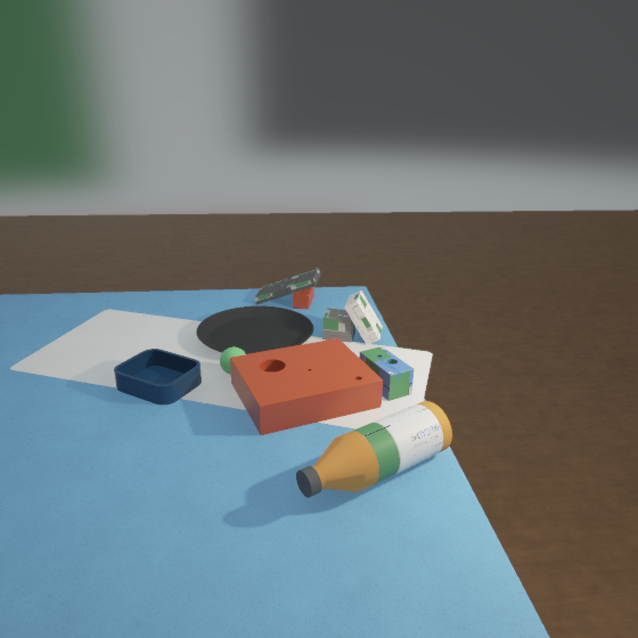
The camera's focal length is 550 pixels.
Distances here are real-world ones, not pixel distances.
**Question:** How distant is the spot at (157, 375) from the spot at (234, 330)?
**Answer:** 189 mm

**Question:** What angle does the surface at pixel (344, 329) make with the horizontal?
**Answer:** 90°

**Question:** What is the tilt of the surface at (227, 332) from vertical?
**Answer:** 90°

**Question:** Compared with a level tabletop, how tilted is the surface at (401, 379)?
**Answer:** 90°

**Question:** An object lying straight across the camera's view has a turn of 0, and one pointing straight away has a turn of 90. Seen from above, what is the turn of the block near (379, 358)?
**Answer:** 61°

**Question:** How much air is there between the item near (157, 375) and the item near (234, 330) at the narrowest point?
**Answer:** 61 mm

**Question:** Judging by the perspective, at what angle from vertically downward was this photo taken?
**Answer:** 66°

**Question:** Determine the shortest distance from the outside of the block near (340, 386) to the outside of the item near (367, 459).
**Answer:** 73 mm

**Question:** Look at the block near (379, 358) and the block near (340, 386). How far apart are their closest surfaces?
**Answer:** 11 mm

